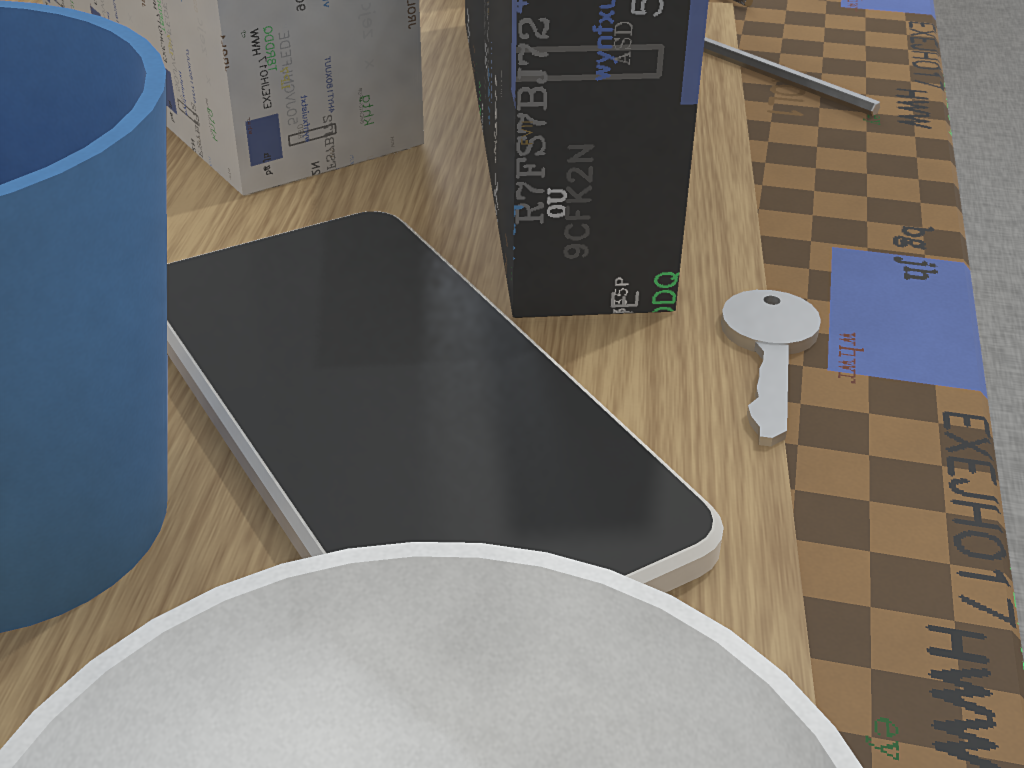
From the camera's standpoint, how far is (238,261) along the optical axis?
0.295 meters

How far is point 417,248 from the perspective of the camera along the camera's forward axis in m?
0.301

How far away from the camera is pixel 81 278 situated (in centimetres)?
17.8

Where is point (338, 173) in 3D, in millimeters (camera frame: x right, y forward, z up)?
(-49, 350, 59)

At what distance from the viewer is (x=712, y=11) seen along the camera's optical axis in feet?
1.504

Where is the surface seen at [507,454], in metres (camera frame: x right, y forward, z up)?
(-0.001, 0.239, -0.014)

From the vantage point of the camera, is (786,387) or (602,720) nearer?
(602,720)

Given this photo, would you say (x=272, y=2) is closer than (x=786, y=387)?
No

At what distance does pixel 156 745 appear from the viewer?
0.167 meters

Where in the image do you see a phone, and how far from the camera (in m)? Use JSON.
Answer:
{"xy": [416, 408], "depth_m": 0.250}

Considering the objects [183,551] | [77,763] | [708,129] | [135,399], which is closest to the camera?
[77,763]

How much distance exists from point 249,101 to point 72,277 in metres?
0.160

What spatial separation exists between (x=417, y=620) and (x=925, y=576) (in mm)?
100

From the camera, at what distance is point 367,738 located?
0.591 feet

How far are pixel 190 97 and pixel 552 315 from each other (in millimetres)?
130

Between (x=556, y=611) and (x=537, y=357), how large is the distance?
0.095 metres

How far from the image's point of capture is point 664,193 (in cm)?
27.5

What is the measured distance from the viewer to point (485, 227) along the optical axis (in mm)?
327
